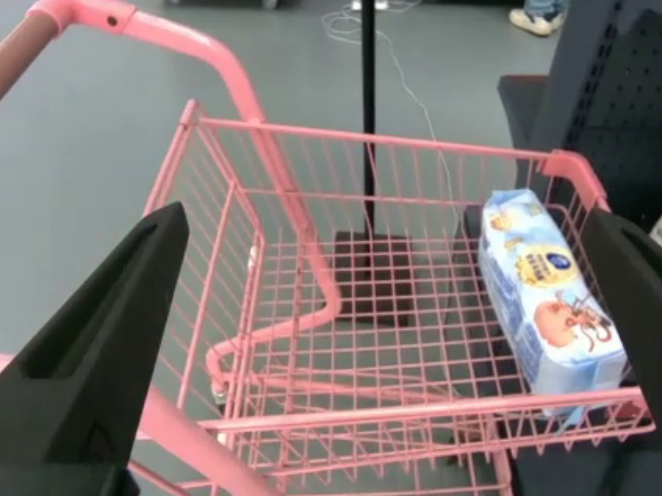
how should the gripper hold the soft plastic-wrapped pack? Gently, across its narrow sides
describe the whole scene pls A pink wire cart stands on a grey floor, with one blue and white printed pack lying at its right side. Black gripper fingers come in from the left and right edges. Behind the cart are a black pole on a square base, a loose white cable, a dark perforated panel and part of someone's foot.
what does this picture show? A wrist-camera view of a pink wire shopping cart with a printed plastic-wrapped pack inside, between two black gripper fingers.
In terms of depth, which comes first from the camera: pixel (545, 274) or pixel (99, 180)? Pixel (545, 274)
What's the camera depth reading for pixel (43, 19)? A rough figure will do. 49 cm
